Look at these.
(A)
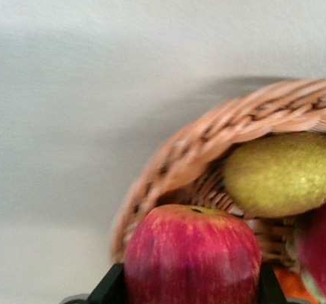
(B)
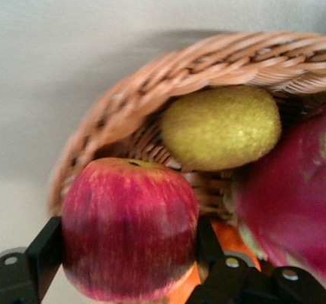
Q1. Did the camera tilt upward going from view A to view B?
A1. No

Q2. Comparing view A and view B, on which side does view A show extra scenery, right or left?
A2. Left

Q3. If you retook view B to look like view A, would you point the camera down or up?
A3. Up

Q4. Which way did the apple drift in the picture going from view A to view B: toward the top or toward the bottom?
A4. Toward the top

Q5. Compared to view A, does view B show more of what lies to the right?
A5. Yes

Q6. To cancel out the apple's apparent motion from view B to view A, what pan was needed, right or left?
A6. Right

